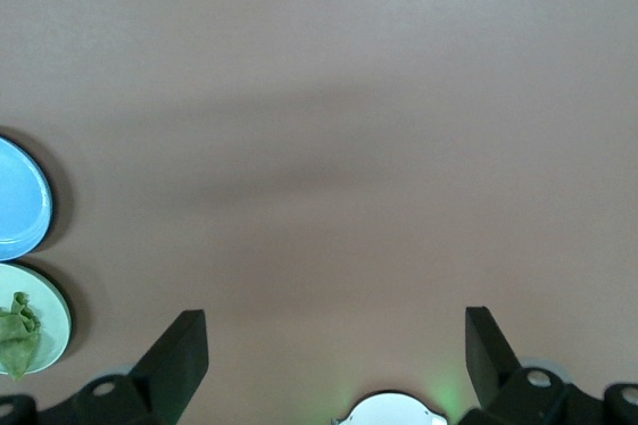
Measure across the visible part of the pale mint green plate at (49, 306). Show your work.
Physical span ≈ 16.0 cm
Edge pixels: (18, 265), (55, 361)
Apparent span = √((55 − 18)² + (361 − 265)²) = 103 px
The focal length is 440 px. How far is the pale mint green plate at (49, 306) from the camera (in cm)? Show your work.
Depth = focal length × physical span / apparent span = 440 × 16.0 / 103 = 68.3 cm
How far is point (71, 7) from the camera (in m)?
0.567
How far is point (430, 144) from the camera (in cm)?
60.1
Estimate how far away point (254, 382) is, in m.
0.713
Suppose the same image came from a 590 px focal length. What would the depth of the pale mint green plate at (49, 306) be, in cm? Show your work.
Depth = focal length × physical span / apparent span = 590 × 16.0 / 103 = 91.7 cm
